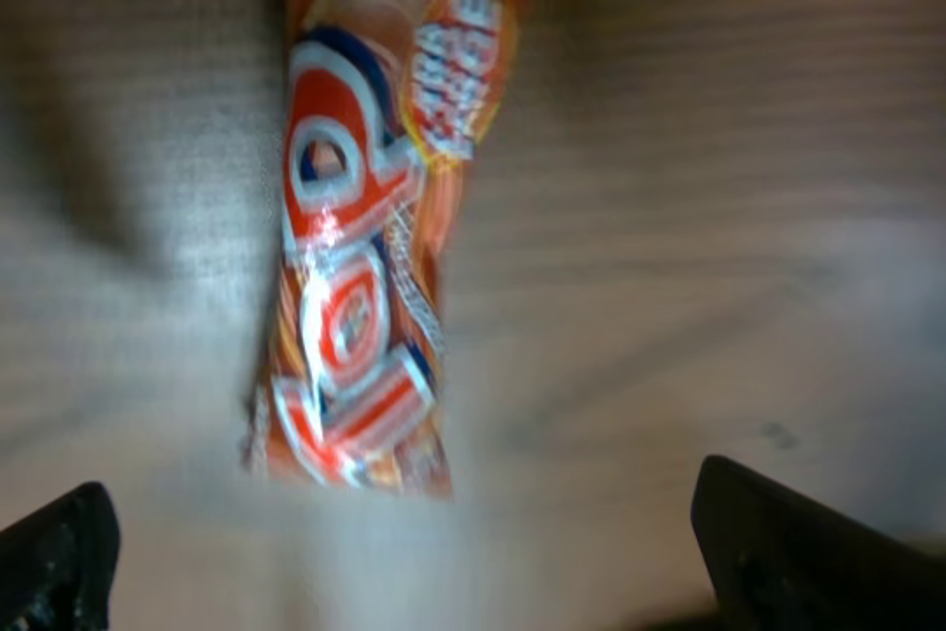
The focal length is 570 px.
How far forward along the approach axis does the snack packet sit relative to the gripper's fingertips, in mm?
25 mm along the approach axis.

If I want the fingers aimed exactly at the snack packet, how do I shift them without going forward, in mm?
Move 2 mm right and 70 mm up.

